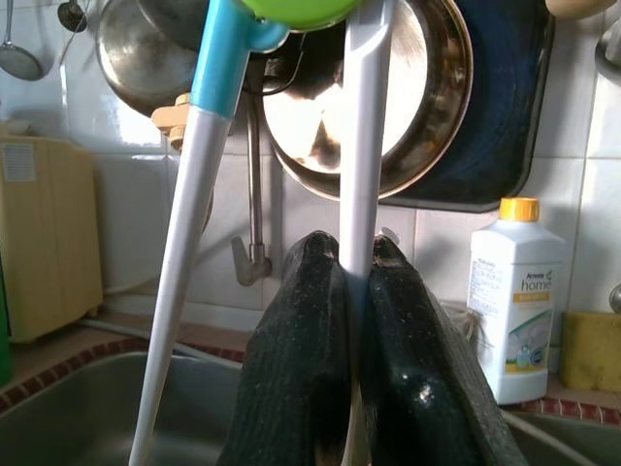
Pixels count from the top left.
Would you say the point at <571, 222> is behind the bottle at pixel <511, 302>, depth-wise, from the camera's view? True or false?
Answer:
true
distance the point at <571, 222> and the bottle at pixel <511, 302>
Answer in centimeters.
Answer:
about 15.0 centimeters
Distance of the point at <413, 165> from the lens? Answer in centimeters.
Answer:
about 44.5 centimeters
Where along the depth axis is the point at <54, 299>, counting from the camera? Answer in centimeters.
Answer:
about 54.0 centimeters
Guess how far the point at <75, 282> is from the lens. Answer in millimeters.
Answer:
about 578 millimeters
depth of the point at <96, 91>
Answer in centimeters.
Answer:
about 61.9 centimeters
